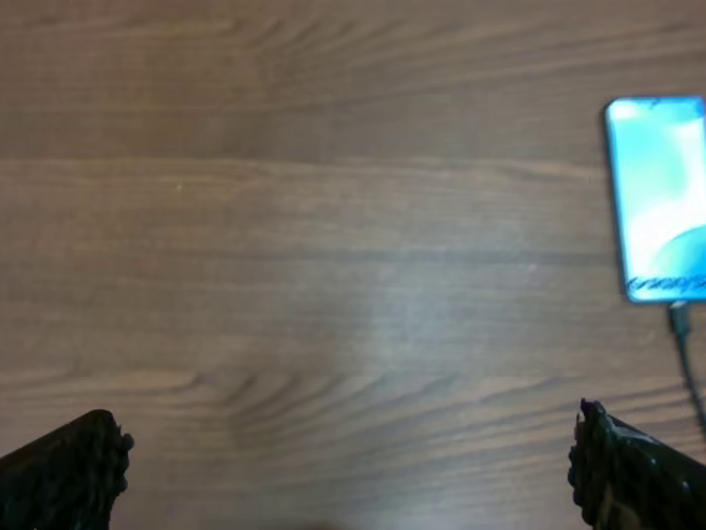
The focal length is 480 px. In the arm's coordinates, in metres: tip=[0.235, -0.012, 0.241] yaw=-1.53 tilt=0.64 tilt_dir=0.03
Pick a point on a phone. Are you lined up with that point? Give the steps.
Phone: pixel (667, 196)
Going straight down, the gripper lands at: (347, 375)
Offset right in the picture ~ 0.239 m
Offset up in the picture ~ 0.132 m
Picture right, in the arm's axes = (cos(yaw), sin(yaw)) = (cos(-1.53), sin(-1.53)) = (0.041, -0.999)
Picture up, in the arm's axes = (-sin(yaw), cos(yaw)) = (0.999, 0.041)
Move = offset right * picture right + offset up * picture up = 0.239 * (0.041, -0.999) + 0.132 * (0.999, 0.041) = (0.142, -0.233) m
Goal = tip + move = (0.235, -0.012) + (0.142, -0.233) = (0.377, -0.245) m
Distance to move = sqrt(0.142**2 + (-0.233)**2) = 0.273 m
Lined up (within 0.02 m)? 0.273 >= 0.02, so no
